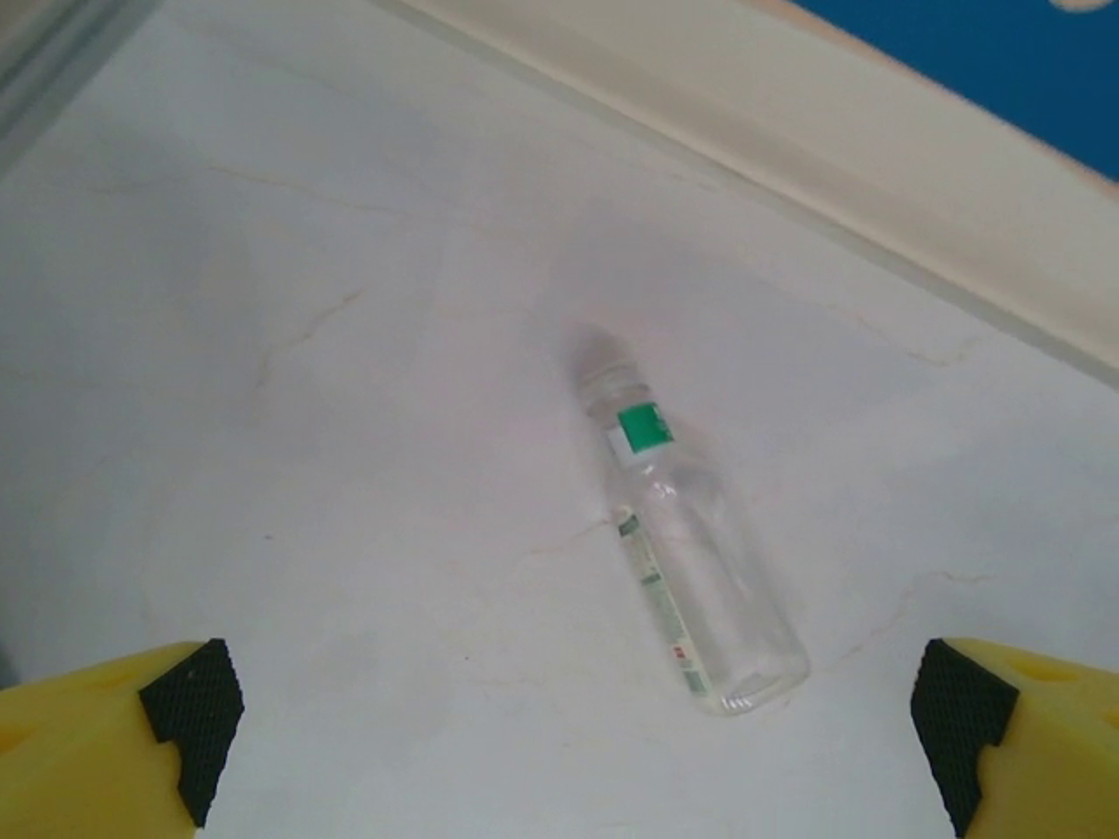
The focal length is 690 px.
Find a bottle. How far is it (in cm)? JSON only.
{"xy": [696, 546], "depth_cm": 38.1}
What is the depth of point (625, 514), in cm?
40.6
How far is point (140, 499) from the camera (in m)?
0.359
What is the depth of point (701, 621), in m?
0.362
